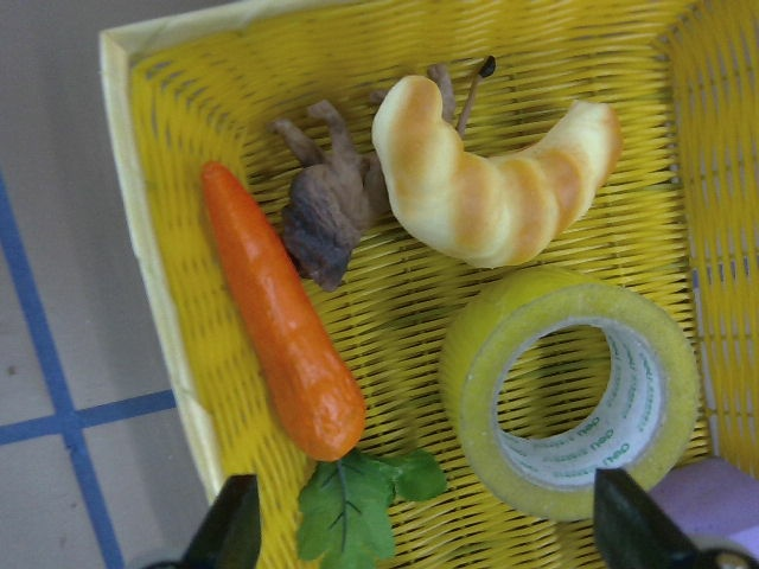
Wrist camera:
### Which side edge of the image is the tape close to, left or right?
Right.

### Should a rope on the tape be pulled rightwards to centre it in the frame?
No.

